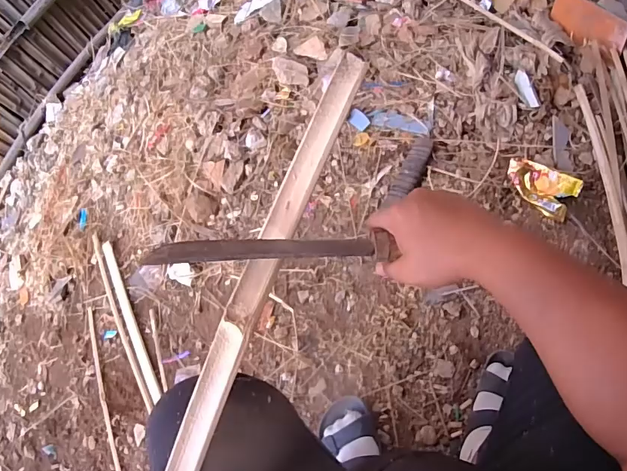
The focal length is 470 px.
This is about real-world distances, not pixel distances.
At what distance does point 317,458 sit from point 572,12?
41.21 inches

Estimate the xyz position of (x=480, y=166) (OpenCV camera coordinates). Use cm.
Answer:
(33.7, -14.5, 89.7)

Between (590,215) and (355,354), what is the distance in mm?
527

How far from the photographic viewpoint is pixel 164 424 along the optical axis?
0.437 m

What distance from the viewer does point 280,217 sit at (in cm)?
45.3

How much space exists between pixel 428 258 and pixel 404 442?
47.3cm

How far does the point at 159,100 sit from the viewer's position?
124.7 cm

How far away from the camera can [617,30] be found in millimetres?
781

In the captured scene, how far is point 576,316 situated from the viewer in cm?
28.7

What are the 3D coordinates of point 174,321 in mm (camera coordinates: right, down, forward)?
(-308, 184, 982)

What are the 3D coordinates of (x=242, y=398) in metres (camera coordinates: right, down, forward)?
(-0.076, 0.169, 0.462)

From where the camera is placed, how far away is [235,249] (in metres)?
0.432

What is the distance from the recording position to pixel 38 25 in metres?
1.346

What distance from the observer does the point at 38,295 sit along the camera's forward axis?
1152 millimetres

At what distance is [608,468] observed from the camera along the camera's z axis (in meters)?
0.303
